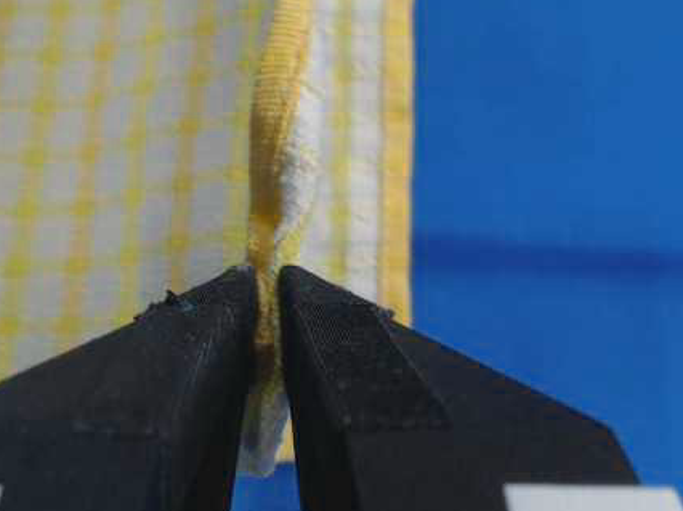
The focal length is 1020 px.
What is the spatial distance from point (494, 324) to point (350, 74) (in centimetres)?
7.3

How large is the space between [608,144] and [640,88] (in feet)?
0.069

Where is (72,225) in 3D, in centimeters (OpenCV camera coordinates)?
(-6.2, -0.7, 23.4)

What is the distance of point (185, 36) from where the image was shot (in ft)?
0.818

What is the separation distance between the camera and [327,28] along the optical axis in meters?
0.264

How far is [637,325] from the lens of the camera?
0.877 feet

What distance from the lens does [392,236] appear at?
0.253 meters

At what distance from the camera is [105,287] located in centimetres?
23.0

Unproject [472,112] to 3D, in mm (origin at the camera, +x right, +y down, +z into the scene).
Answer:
(34, -38, 273)

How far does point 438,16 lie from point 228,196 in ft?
0.272

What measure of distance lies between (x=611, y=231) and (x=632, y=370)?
37mm

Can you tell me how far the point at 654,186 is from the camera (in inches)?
11.05

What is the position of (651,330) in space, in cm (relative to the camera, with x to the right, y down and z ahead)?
(7.9, 1.9, 26.8)

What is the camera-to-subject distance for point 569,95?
0.926 feet

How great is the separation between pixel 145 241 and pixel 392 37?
0.087 meters

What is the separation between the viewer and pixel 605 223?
0.274 m

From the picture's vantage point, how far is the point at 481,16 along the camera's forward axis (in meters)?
0.281

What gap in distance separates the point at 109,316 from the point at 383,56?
9.9 cm
